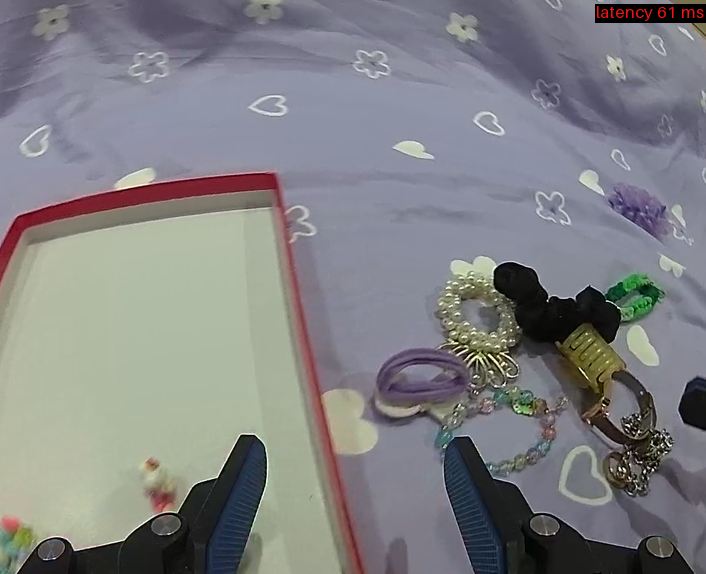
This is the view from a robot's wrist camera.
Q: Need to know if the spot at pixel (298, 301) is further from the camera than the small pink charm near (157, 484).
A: Yes.
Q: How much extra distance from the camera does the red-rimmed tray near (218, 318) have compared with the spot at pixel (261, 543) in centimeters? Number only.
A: 8.1
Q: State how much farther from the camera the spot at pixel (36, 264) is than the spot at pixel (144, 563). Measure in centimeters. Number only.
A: 18.2
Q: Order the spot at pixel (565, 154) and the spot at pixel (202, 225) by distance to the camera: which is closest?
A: spot at pixel (202, 225)
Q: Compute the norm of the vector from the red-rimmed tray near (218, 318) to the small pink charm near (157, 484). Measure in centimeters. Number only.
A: 10.5
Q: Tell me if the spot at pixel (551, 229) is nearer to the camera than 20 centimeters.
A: No.
